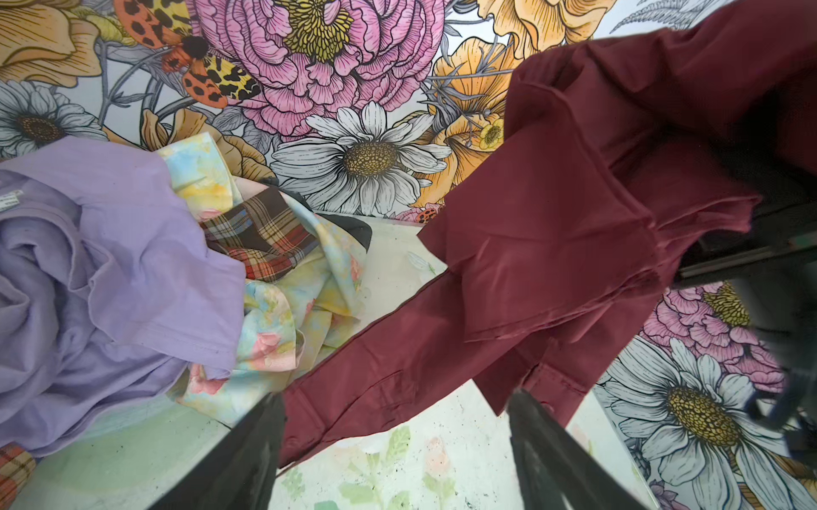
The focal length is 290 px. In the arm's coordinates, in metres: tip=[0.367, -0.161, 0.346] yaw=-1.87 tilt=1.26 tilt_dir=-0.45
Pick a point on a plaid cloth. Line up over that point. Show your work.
Plaid cloth: pixel (259, 232)
Going straight down, the gripper lands at: (264, 499)
Gap right in the picture ≈ -0.093 m
Gap up in the picture ≈ 0.249 m
Picture right, in the arm's axes = (cos(yaw), sin(yaw)) = (cos(-1.87), sin(-1.87)) = (-0.295, -0.956)
Picture up, in the arm's axes = (-sin(yaw), cos(yaw)) = (0.956, -0.295)
Move = gap right × picture right + gap up × picture up = -0.093 × (-0.295, -0.956) + 0.249 × (0.956, -0.295) = (0.265, 0.015) m
Goal = tip + move = (0.367, -0.161) + (0.265, 0.015) = (0.632, -0.146) m
Length of the move = √(0.265² + 0.015²) = 0.265 m
Lined up before the move (within 0.02 m)? 0.265 ≥ 0.02, so no
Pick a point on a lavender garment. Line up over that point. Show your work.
Lavender garment: pixel (123, 301)
Going straight down, the gripper lands at: (264, 499)
Gap right in the picture ≈ -0.164 m
Gap up in the picture ≈ 0.110 m
Picture right, in the arm's axes = (cos(yaw), sin(yaw)) = (cos(-1.87), sin(-1.87)) = (-0.295, -0.956)
Picture up, in the arm's axes = (-sin(yaw), cos(yaw)) = (0.956, -0.295)
Move = gap right × picture right + gap up × picture up = -0.164 × (-0.295, -0.956) + 0.110 × (0.956, -0.295) = (0.154, 0.124) m
Goal = tip + move = (0.367, -0.161) + (0.154, 0.124) = (0.521, -0.037) m
Length of the move = √(0.154² + 0.124²) = 0.198 m
Lined up before the move (within 0.02 m)? 0.198 ≥ 0.02, so no
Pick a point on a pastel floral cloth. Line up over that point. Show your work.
Pastel floral cloth: pixel (302, 310)
Going straight down, the gripper lands at: (264, 499)
Gap right in the picture ≈ -0.015 m (measured parallel to the ground, though from here the point appears right of the landing spot)
Gap up in the picture ≈ 0.168 m
Picture right, in the arm's axes = (cos(yaw), sin(yaw)) = (cos(-1.87), sin(-1.87)) = (-0.295, -0.956)
Picture up, in the arm's axes = (-sin(yaw), cos(yaw)) = (0.956, -0.295)
Move = gap right × picture right + gap up × picture up = -0.015 × (-0.295, -0.956) + 0.168 × (0.956, -0.295) = (0.165, -0.035) m
Goal = tip + move = (0.367, -0.161) + (0.165, -0.035) = (0.532, -0.196) m
Length of the move = √(0.165² + (-0.035)²) = 0.169 m
Lined up before the move (within 0.02 m)? 0.169 ≥ 0.02, so no
